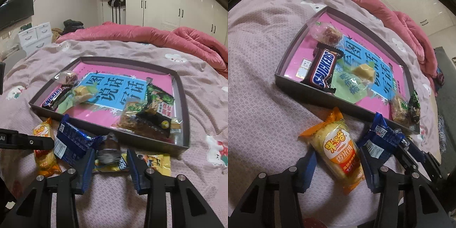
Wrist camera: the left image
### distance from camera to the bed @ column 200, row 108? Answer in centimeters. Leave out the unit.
19.2

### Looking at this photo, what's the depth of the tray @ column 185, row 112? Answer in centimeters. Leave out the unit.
16.4

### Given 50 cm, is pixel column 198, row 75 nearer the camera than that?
Yes.

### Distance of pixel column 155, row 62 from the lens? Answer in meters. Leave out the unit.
0.306

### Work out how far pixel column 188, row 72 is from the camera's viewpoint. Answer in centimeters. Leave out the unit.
27.1

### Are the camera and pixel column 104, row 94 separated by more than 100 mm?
Yes.

